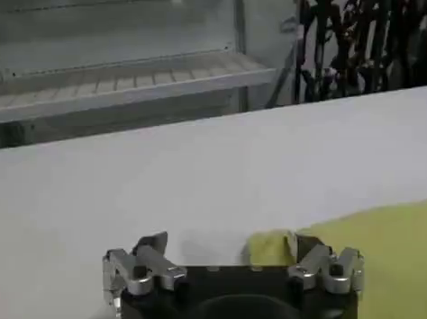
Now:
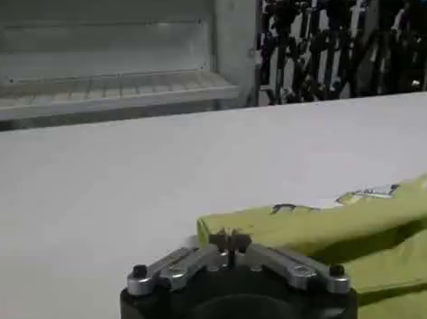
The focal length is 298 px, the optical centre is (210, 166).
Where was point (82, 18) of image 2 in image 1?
out of view
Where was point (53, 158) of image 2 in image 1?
[36, 202]
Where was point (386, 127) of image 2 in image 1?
out of view
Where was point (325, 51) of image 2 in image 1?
[374, 20]
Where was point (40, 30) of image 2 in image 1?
[41, 13]
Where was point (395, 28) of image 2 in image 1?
out of view
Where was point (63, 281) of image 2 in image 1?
out of view
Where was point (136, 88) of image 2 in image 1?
[152, 77]
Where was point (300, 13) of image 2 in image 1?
out of view
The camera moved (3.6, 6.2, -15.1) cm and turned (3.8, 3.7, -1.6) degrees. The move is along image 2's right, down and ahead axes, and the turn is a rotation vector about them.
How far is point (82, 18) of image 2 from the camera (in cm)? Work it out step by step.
In image 1: out of view, so can't triangulate
Depth ≈ 116.9 cm
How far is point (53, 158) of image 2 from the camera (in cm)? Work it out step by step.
In image 1: (36, 202)
Lens distortion: small
With the camera's turn undone = (36, 202) rotated by (-3.8, -3.7, 1.6) degrees = (6, 219)
Parallax in y = 219 - 158 = 61 px
Pixels from centre = 219 - 166 = 53 px
Depth = (focal length · move down - pixels from centre · move ahead) / parallax = (298 · 6.2 - 53 · (-15.1)) / 61 = (1847.6 - (-800.3)) / 61 = 2647.9 / 61 = 43.4 cm
